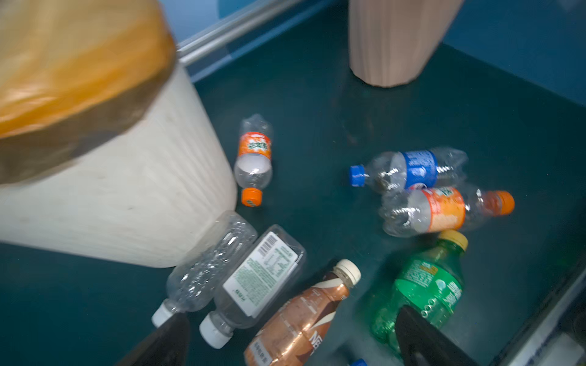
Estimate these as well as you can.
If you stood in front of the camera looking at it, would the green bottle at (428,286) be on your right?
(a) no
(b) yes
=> (a) no
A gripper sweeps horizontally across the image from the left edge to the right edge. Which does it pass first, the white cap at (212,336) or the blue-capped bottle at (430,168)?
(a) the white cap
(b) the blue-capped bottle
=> (a) the white cap
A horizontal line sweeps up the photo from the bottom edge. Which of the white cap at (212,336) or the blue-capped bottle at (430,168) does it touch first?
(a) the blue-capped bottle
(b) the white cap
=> (b) the white cap
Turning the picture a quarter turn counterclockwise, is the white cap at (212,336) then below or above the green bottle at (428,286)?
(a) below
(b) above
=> (a) below
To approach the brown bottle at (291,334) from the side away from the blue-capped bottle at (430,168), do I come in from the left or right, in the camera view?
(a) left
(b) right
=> (a) left
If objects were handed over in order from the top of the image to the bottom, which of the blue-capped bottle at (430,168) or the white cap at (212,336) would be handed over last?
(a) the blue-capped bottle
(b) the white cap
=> (b) the white cap
